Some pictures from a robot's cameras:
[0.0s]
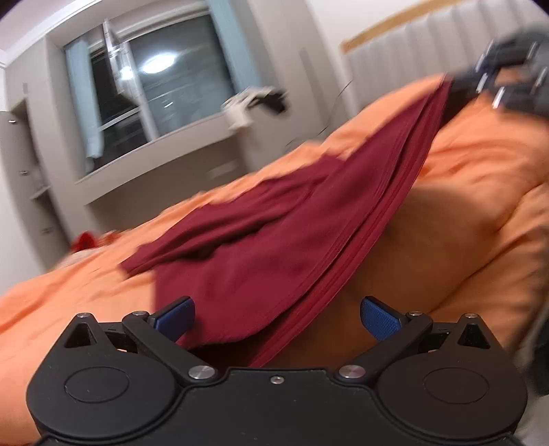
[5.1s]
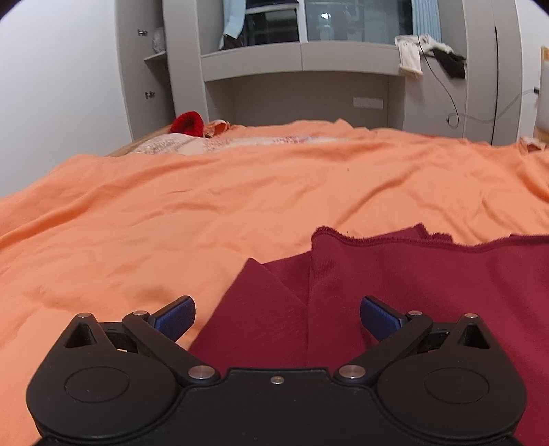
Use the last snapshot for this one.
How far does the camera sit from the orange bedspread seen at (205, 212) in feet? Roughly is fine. approx. 1 foot
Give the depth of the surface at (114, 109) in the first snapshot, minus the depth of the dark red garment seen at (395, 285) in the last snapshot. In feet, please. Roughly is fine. 6 feet
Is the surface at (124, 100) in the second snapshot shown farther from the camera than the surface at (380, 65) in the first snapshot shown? yes
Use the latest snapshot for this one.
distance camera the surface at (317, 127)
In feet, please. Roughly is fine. approx. 4 feet
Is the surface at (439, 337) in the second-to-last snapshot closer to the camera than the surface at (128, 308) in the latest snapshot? yes
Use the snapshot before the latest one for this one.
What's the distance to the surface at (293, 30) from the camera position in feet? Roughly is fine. approx. 6 feet
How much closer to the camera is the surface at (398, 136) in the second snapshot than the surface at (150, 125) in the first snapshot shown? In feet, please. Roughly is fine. 4 feet
